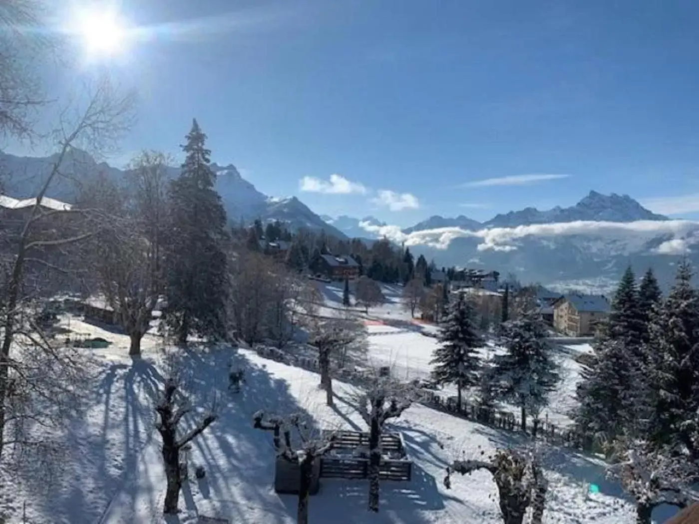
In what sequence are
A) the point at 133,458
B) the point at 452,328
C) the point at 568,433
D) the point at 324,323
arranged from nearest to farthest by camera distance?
the point at 133,458, the point at 568,433, the point at 452,328, the point at 324,323

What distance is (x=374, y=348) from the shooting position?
5556 cm

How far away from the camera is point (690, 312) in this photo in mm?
20328

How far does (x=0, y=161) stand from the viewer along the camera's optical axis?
631 centimetres

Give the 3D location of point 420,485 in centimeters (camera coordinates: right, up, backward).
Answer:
(237, -745, -1678)

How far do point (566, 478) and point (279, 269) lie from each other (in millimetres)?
35574

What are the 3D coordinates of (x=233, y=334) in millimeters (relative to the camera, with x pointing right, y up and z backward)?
(-9370, -5824, -40625)

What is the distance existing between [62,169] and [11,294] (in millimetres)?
2226

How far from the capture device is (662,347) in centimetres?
2075

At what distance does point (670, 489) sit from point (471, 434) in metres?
10.2

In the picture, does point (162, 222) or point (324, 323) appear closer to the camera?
point (162, 222)

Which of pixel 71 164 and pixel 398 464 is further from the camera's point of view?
pixel 398 464

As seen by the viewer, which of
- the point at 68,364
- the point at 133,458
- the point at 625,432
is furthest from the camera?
the point at 625,432

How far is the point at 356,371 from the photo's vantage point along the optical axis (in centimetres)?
3381

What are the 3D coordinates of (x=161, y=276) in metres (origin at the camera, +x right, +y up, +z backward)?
(-10.71, -0.84, -28.61)

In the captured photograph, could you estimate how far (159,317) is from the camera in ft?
113

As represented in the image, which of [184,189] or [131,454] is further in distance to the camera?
[184,189]

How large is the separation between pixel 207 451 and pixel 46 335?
39.0ft

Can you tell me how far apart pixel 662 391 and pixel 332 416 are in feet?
43.8

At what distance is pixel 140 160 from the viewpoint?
2648cm

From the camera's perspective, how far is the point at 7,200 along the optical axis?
679cm

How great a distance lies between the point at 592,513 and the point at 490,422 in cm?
1215

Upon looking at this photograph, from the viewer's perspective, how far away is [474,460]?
13.6 meters
